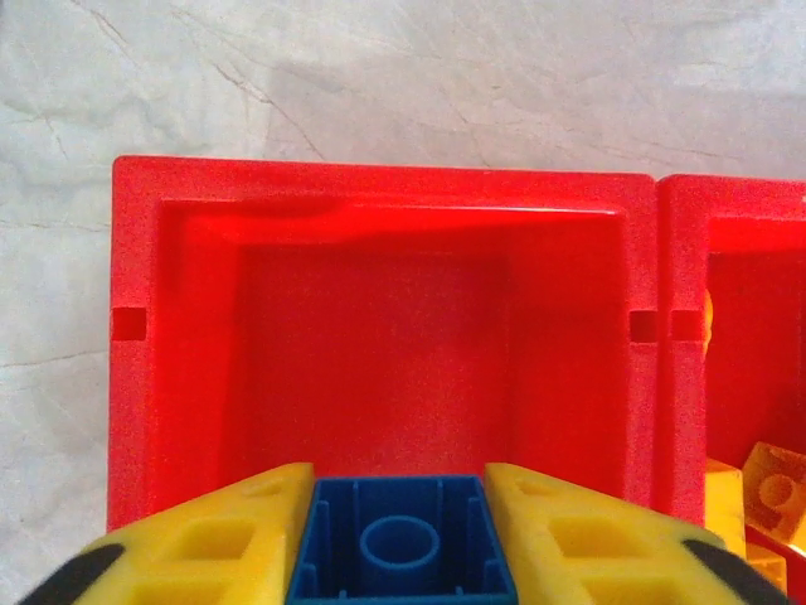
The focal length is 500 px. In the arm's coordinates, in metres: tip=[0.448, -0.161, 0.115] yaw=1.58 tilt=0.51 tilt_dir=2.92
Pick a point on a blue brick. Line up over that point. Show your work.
Blue brick: pixel (401, 548)
Spot straight below the gripper: (399, 489)
Offset right in the picture ≈ -0.001 m
Offset up in the picture ≈ -0.009 m
Picture right, in the arm's axes = (cos(yaw), sin(yaw)) = (cos(1.58), sin(1.58)) = (-0.009, 1.000)
Picture up, in the arm's axes = (-sin(yaw), cos(yaw)) = (-1.000, -0.009)
Move = offset right × picture right + offset up × picture up = -0.001 × (-0.009, 1.000) + (-0.009) × (-1.000, -0.009) = (0.009, -0.001) m
Goal = tip + move = (0.448, -0.161) + (0.009, -0.001) = (0.457, -0.162) m
Length of the move = √(0.009² + (-0.001)²) = 0.009 m
Lined up already (within 0.02 m)? 0.009 < 0.02, so yes
